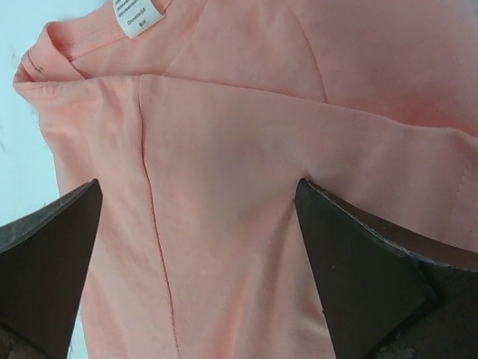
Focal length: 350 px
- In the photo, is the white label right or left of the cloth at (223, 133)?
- left
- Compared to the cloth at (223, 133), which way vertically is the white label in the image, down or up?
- up
